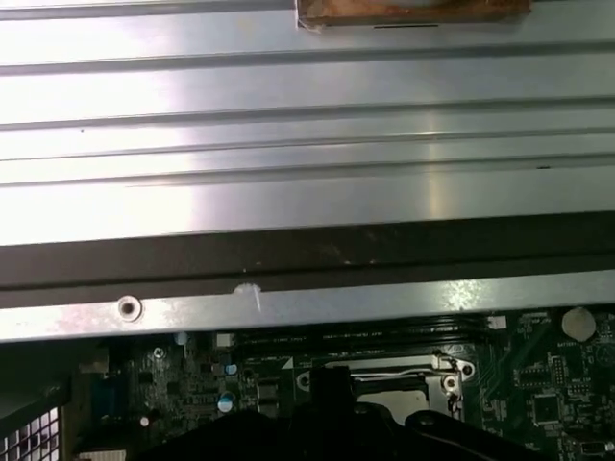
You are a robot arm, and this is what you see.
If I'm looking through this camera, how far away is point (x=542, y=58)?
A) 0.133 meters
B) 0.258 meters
B
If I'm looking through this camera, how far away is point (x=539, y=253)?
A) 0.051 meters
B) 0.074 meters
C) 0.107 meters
B
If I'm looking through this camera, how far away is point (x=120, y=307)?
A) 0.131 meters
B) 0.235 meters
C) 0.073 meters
C
